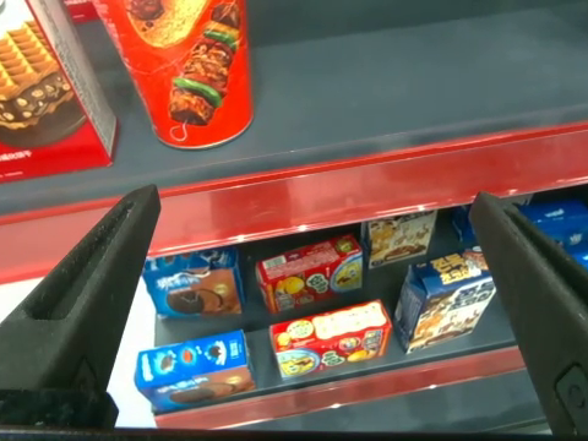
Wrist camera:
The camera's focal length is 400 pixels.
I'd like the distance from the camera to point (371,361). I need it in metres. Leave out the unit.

0.514

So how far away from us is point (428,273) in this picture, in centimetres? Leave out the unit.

44.4

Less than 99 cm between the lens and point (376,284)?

Yes.

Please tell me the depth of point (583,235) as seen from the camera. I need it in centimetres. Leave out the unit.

50.3

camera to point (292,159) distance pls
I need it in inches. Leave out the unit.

9.0

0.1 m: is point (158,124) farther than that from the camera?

Yes.

